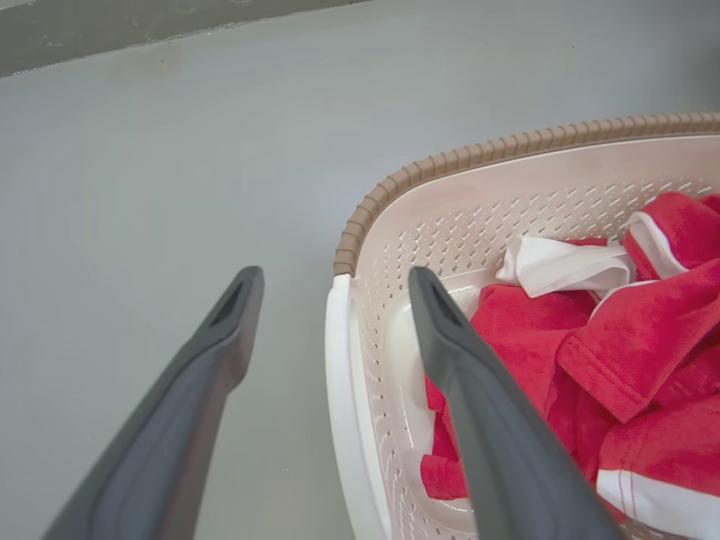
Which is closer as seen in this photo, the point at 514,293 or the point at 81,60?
the point at 514,293

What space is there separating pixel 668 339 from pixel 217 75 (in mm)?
625

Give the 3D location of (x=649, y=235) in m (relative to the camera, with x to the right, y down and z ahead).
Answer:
(0.157, -0.019, 0.211)

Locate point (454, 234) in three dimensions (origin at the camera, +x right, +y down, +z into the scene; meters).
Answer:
(0.059, -0.023, 0.237)

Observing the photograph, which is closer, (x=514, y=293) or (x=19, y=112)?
(x=514, y=293)

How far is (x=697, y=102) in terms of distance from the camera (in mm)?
404

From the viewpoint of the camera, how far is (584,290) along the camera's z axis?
24.5cm

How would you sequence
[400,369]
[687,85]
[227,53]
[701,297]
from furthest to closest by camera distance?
[227,53]
[687,85]
[400,369]
[701,297]

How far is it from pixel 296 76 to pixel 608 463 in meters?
0.580

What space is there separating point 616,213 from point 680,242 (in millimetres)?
41

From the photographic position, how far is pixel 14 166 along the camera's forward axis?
48.2 cm

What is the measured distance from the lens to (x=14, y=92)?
529 millimetres

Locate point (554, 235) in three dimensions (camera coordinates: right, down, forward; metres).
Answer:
(0.127, -0.023, 0.252)

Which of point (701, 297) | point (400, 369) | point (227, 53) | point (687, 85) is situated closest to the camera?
point (701, 297)

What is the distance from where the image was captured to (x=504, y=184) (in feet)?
0.705

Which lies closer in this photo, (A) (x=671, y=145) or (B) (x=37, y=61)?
(A) (x=671, y=145)

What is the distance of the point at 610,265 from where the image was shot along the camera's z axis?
0.223 metres

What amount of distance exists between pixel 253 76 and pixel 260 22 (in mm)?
116

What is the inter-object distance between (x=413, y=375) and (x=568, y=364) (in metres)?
0.093

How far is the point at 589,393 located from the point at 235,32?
678 millimetres

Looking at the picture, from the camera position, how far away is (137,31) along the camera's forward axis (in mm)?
571

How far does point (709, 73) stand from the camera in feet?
1.294

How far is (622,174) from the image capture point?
21.9cm
